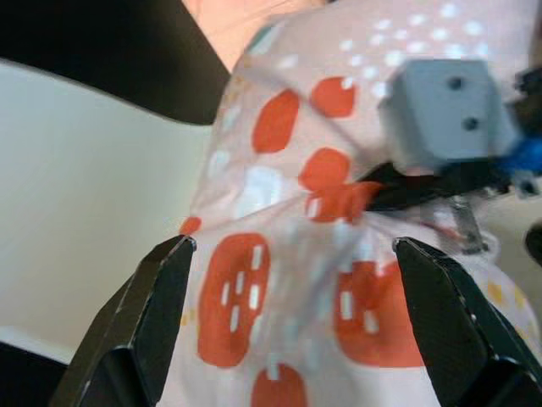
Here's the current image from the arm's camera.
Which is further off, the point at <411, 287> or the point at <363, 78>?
The point at <363, 78>
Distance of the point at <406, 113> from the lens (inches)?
6.4 inches
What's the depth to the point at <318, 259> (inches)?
8.9 inches
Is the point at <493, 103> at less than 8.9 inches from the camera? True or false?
True
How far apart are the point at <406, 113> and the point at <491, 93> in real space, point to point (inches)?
1.6 inches
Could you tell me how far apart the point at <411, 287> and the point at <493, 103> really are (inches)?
4.4 inches
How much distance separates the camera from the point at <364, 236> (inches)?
8.8 inches
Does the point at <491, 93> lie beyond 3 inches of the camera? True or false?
True
